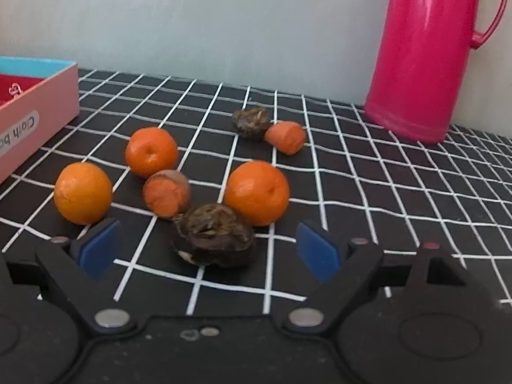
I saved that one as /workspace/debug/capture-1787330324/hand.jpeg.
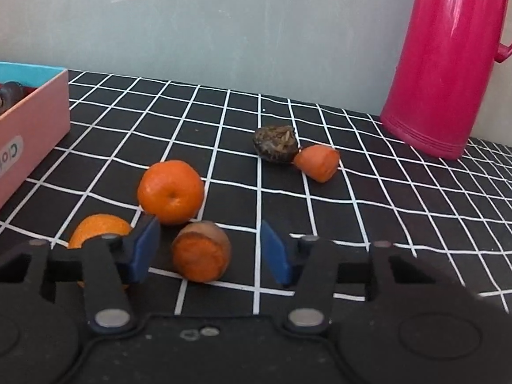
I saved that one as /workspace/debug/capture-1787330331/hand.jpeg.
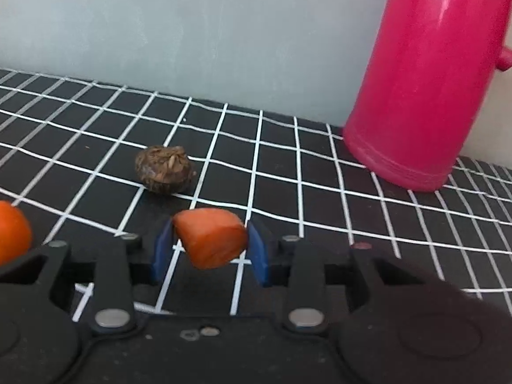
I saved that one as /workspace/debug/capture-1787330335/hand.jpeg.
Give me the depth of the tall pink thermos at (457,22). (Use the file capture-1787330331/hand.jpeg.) The tall pink thermos at (457,22) sits about 28.4 cm away.
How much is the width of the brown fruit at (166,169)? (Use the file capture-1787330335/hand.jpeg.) The brown fruit at (166,169): about 4.3 cm.
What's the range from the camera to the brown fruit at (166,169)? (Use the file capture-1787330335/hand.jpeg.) It's about 22.2 cm away.
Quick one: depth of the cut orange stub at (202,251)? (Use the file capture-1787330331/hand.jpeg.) 15.7 cm or so.
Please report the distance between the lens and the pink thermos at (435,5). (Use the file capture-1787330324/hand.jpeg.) 31.0 cm or so.
